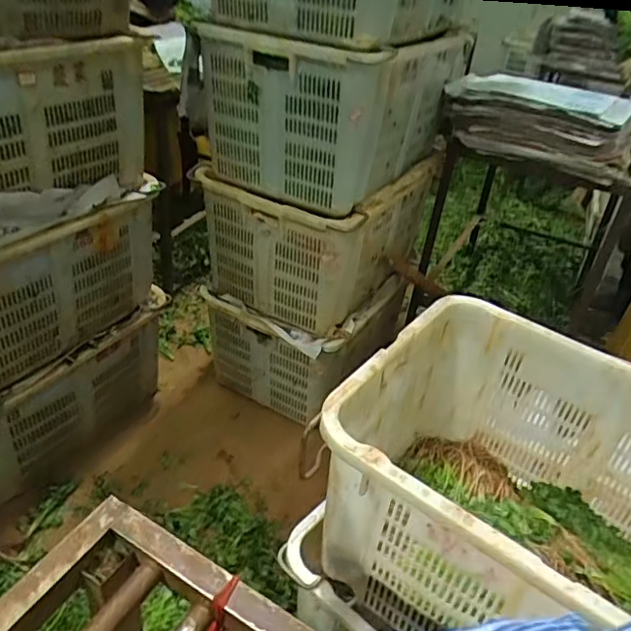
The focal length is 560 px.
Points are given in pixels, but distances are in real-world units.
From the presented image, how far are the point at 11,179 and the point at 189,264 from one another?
124.1 cm

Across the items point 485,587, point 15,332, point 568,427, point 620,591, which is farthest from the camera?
point 15,332

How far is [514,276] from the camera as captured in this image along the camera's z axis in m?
2.352

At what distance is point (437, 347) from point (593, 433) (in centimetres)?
31.3

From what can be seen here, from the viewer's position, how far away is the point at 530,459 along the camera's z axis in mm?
1107

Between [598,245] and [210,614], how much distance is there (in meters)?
2.180

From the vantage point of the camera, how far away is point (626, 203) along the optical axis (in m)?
1.966

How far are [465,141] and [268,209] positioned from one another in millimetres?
623

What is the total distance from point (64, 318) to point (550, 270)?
2.072 metres

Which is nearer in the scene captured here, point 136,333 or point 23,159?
point 23,159

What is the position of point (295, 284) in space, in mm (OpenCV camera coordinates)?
(-50, -80, 1416)

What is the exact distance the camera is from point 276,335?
4.898 ft

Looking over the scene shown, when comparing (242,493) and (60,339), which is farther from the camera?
(242,493)

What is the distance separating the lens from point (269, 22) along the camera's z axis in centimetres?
120.3

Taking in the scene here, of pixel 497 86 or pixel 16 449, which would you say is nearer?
pixel 16 449

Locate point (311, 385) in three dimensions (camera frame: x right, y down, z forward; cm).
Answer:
(-1.2, 20.0, 159.0)

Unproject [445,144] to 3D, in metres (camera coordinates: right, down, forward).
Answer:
(0.378, -0.496, 1.614)

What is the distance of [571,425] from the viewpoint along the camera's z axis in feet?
3.358

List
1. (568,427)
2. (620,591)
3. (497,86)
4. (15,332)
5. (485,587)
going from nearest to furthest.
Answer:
(485,587) < (620,591) < (568,427) < (15,332) < (497,86)

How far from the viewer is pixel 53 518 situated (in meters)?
1.400

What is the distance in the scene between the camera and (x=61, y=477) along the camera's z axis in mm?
1496

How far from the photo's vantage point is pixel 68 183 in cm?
117.4

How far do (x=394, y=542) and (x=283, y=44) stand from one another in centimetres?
91.4
